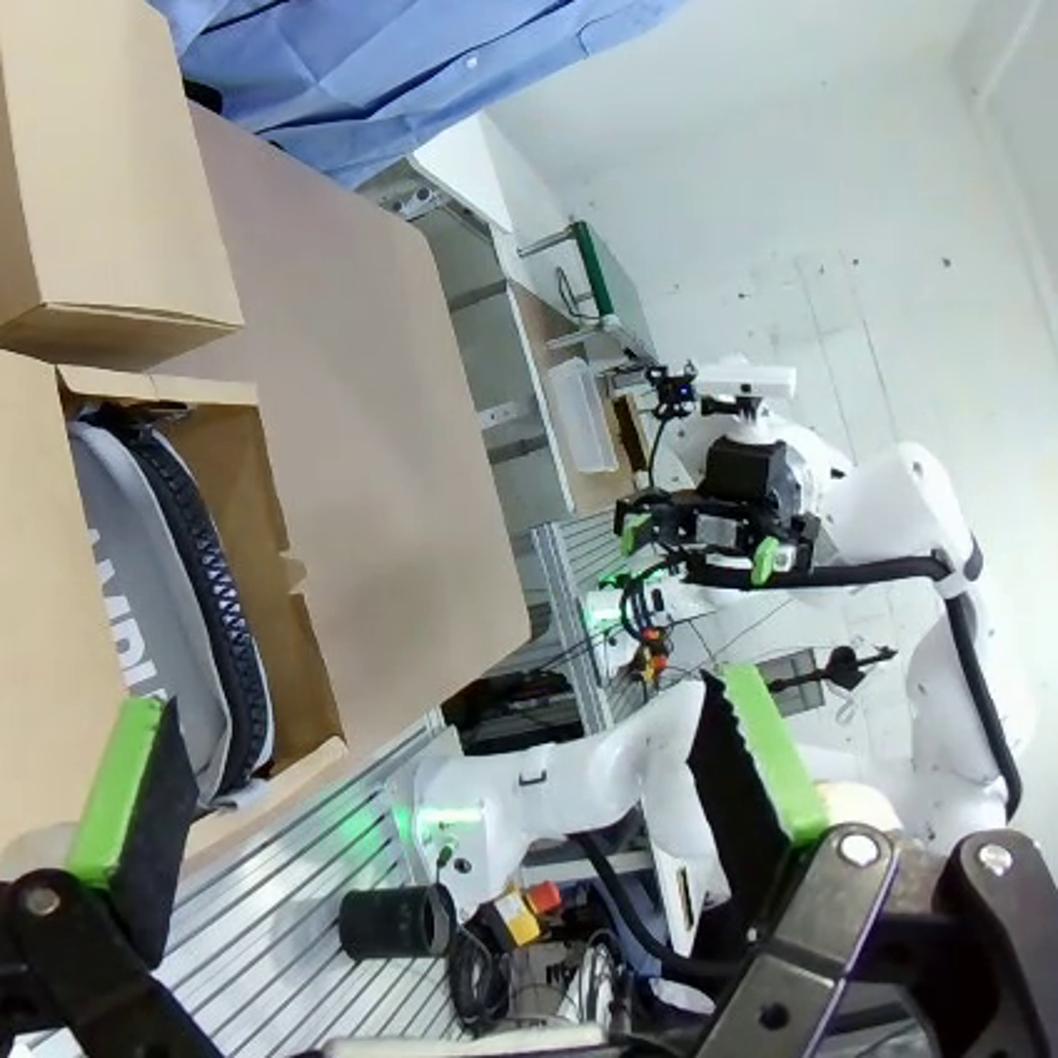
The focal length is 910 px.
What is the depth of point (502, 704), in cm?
244.3
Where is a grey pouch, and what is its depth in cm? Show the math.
Position in the image: (185, 647)
Edge pixels: (113, 432), (234, 794)
Size in the image = sqrt((234 - 113)^2 + (794 - 432)^2) = 382 px
Physical size ≈ 19.2 cm
Depth = focal length * physical size / size in the image = 910 * 19.2 / 382 = 45.7 cm
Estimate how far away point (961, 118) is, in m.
2.981
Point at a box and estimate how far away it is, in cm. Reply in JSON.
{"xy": [63, 195], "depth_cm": 43.7}
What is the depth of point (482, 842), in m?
1.015
